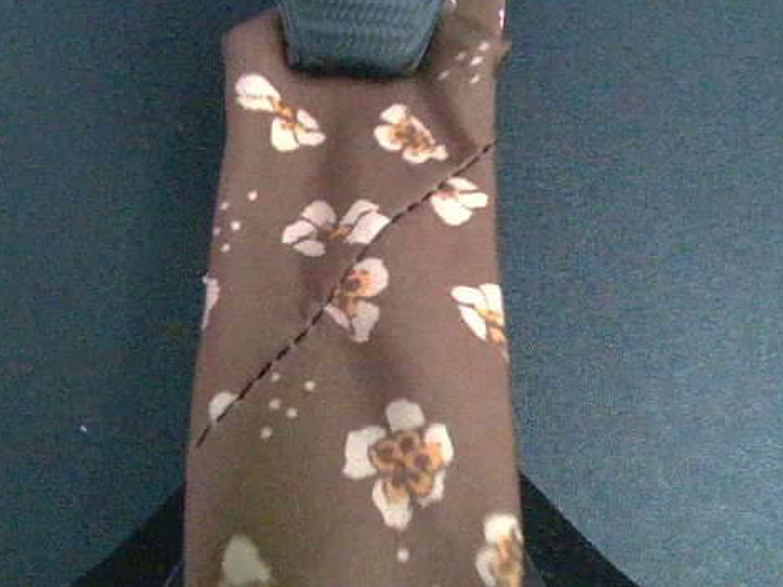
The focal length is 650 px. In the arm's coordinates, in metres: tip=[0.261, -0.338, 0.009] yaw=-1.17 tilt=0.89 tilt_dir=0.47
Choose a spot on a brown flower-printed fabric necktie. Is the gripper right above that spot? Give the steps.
Brown flower-printed fabric necktie: pixel (354, 474)
Spot straight below the gripper: (357, 473)
Error right in the image ≈ 0.004 m
Error up in the image ≈ -0.004 m
Image right, in the arm's axes = (cos(yaw), sin(yaw)) = (cos(-1.17), sin(-1.17)) = (0.390, -0.921)
Image up, in the arm's axes = (-sin(yaw), cos(yaw)) = (0.921, 0.390)
Move = error right * image right + error up * image up = 0.004 * (0.390, -0.921) + (-0.004) * (0.921, 0.390) = (-0.002, -0.005) m
Goal = tip + move = (0.261, -0.338) + (-0.002, -0.005) = (0.259, -0.343) m
Length of the move = sqrt((-0.002)^2 + (-0.005)^2) = 0.005 m
Lined up (within 0.02 m)? 0.005 < 0.02, so yes
